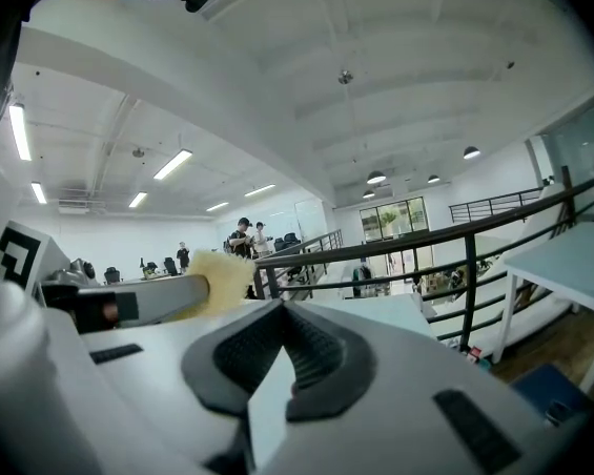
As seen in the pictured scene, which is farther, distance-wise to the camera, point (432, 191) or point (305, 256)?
point (432, 191)

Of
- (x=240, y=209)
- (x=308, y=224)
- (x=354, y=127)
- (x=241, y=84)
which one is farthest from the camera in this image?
(x=240, y=209)

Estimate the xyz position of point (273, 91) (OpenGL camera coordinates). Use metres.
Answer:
(-0.343, 2.349, -1.965)

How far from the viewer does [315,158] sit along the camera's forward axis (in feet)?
13.216

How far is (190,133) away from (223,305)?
368.4cm

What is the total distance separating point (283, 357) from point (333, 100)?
366.9cm

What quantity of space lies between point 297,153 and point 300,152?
24.6cm

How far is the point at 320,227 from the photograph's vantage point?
506.1 cm

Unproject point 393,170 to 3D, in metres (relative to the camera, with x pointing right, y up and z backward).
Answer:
(3.672, 2.444, -5.212)

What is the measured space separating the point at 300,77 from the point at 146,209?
5.847 m

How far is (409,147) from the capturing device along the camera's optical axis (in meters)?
4.238

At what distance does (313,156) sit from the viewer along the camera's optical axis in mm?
3828

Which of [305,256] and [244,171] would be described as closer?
[305,256]

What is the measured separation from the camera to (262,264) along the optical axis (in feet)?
3.873

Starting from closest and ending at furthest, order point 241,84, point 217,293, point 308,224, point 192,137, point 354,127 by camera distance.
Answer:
1. point 217,293
2. point 241,84
3. point 192,137
4. point 354,127
5. point 308,224

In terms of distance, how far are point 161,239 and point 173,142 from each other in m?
3.618

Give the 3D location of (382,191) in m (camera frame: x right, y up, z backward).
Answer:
(3.251, 1.690, -5.530)

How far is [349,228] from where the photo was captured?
5.859 metres

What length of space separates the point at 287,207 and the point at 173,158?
380.2 cm

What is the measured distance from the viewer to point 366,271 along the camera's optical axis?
20.048 ft

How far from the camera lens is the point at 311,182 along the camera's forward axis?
3196 mm

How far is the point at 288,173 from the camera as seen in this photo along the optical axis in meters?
2.353

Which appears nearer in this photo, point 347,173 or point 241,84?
point 241,84
